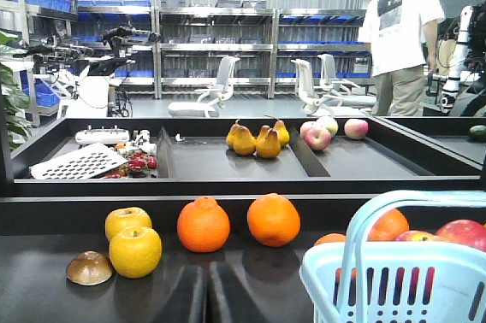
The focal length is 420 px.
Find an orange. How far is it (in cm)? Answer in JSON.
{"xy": [272, 215], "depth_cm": 72.3}
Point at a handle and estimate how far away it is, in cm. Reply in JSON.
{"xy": [381, 204], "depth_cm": 30.7}
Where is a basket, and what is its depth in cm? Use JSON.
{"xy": [398, 273], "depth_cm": 44.9}
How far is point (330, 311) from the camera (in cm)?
33.6
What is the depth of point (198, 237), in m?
0.71
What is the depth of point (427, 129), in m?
1.59
